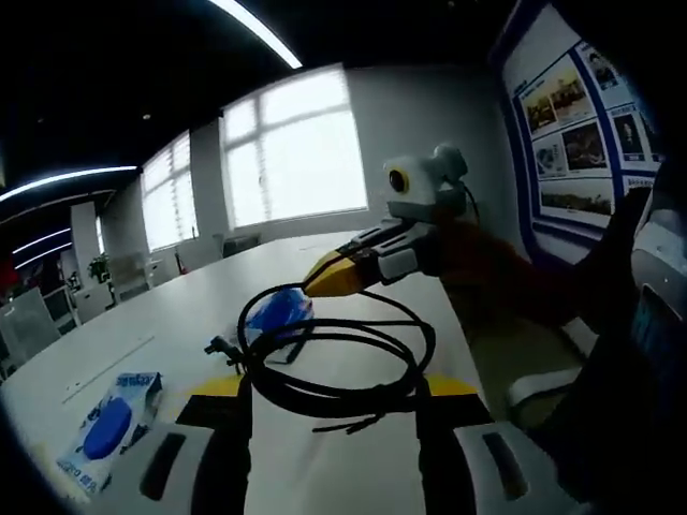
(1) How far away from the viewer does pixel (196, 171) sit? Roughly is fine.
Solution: 2547mm
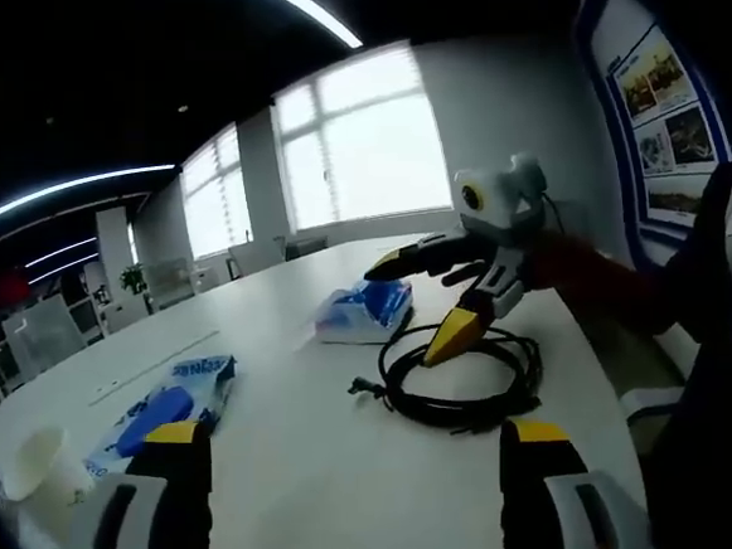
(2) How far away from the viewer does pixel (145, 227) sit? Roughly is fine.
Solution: 4698mm
